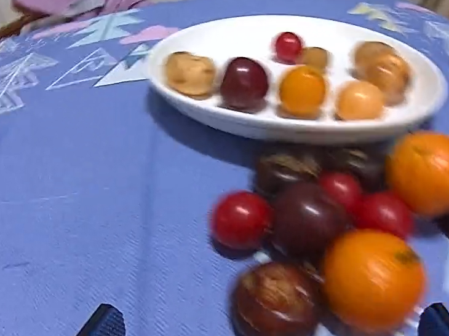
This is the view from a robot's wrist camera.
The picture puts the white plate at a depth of 36.8 centimetres.
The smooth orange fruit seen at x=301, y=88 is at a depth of 26.1 centimetres.
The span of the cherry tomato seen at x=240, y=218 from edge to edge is 2.8 centimetres.
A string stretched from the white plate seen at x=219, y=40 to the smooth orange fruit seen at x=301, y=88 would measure 15.8 centimetres.
